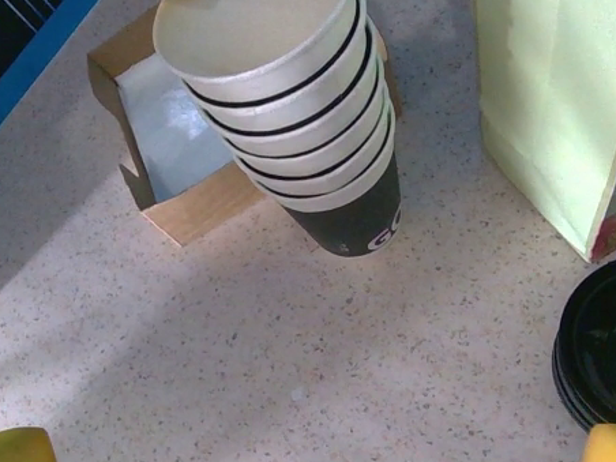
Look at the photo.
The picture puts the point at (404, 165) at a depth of 39.8 cm.
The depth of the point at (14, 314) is 45.1 cm.
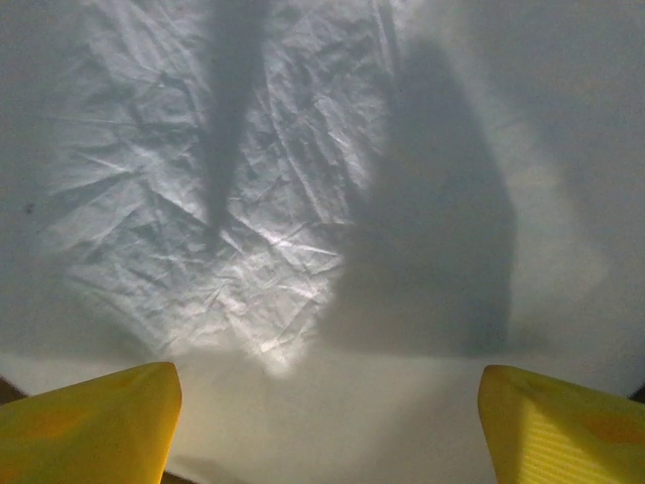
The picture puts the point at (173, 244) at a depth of 9.4 cm.
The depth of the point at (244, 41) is 8.1 cm.
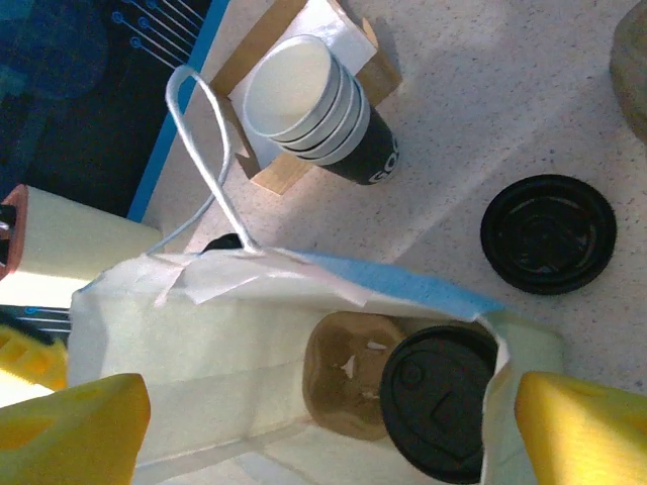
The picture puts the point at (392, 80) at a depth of 44.1 cm.
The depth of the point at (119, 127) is 70.7 cm.
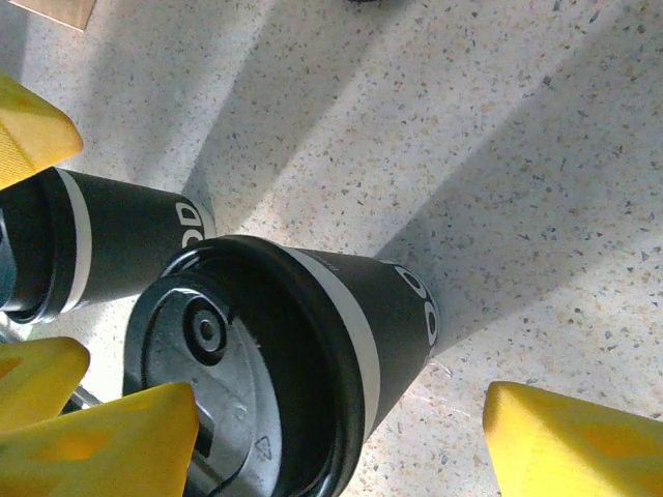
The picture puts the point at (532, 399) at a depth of 7.9 cm.
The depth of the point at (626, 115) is 16.0 cm.
